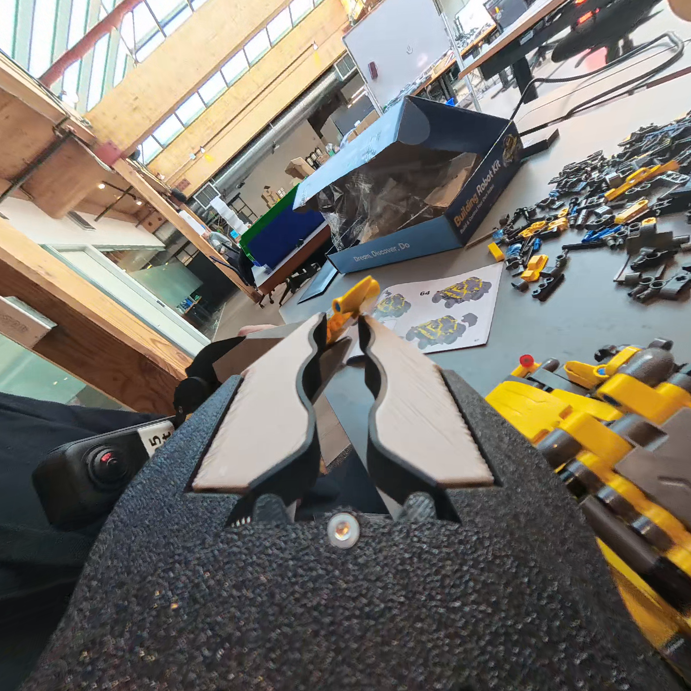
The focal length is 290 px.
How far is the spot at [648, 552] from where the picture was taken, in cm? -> 7.9 centimeters.
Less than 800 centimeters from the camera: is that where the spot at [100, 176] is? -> Yes.
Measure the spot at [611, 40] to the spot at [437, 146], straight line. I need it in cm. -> 233.2 centimeters.
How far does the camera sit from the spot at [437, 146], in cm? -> 38.2 centimeters.
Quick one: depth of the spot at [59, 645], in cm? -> 4.2 centimeters.
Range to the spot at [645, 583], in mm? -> 80 millimeters.
